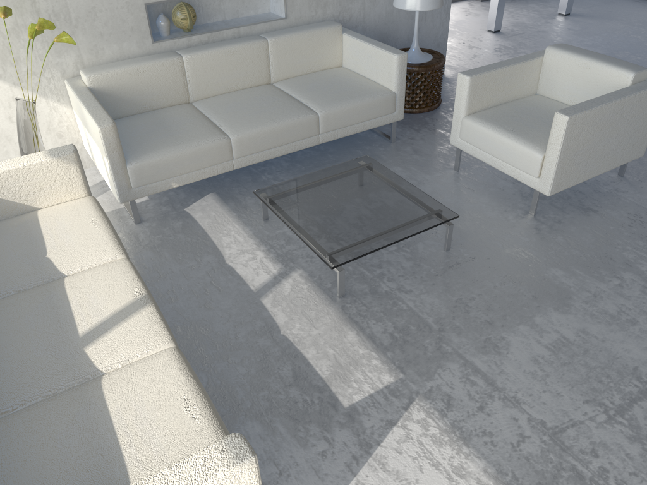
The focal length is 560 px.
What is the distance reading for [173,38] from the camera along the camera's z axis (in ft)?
11.4

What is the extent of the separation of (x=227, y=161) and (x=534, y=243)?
1701 millimetres

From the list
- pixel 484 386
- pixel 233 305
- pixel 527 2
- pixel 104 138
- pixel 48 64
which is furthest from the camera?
pixel 527 2

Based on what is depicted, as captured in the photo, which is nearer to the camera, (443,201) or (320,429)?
(320,429)

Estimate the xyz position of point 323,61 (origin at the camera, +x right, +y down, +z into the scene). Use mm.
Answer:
(-2, -1242, 3843)

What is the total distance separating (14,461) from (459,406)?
142cm

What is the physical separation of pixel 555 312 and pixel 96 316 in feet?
6.04

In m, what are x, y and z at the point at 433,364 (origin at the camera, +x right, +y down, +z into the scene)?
(0.43, 0.48, 2.20)

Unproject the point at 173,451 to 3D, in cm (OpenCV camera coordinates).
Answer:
(-40, 55, 148)

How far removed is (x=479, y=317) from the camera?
240 cm

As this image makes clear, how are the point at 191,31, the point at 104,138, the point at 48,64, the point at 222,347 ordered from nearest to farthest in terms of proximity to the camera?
the point at 222,347 → the point at 104,138 → the point at 48,64 → the point at 191,31

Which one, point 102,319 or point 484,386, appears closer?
point 102,319

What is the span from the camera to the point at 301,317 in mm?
2425

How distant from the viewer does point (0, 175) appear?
236 cm

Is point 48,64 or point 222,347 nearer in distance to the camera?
point 222,347

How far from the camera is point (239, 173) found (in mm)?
3479

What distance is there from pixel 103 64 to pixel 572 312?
289cm

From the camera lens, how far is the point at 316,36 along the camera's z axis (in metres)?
3.72

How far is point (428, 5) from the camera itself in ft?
12.3

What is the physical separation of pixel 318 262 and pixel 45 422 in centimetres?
145

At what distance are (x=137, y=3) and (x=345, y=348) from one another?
7.82 feet

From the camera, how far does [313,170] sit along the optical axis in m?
3.49

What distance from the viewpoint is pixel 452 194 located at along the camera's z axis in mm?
3212
